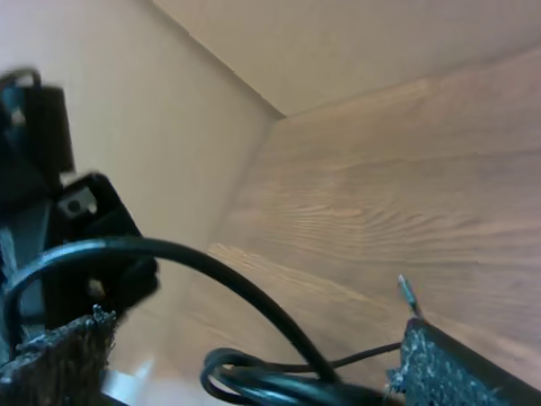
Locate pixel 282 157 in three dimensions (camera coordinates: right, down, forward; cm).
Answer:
(2.8, -11.0, 88.5)

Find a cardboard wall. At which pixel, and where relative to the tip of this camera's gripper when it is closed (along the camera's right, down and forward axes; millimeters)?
(374, 45), offset (179, -300, 525)

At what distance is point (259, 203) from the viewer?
85.9 centimetres

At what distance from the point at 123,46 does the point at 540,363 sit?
0.955 metres

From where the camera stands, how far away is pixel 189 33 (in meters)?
0.877

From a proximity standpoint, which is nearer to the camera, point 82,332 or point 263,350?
point 82,332

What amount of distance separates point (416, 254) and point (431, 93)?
0.282 m

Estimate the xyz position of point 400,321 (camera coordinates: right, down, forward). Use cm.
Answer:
(15.1, 13.8, 43.0)

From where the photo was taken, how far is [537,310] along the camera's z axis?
33.4 cm

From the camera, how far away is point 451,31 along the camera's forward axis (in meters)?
0.525

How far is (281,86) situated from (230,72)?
0.665 feet

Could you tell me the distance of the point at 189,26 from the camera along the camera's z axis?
847 millimetres

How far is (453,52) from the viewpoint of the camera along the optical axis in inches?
21.87

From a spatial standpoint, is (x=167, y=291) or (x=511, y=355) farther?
(x=167, y=291)

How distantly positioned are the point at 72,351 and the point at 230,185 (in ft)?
3.099

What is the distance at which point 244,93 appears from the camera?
102.7 centimetres

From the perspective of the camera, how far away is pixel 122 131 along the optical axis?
868 mm

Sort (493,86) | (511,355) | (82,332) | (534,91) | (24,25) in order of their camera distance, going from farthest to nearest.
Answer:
(24,25)
(493,86)
(534,91)
(511,355)
(82,332)
